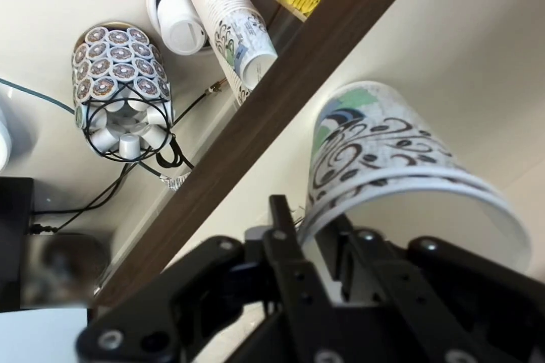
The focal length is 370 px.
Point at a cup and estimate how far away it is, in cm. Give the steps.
Location: (129, 140)
Edges: (129, 133), (129, 159)
Size in the image = 159 - 133 = 26 px
Actual size ≈ 5.3 cm
Depth = focal length · actual size / size in the image = 370 · 5.3 / 26 = 75.4 cm
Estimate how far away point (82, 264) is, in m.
1.200
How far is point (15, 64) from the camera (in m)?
0.796
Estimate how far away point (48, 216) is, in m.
1.135
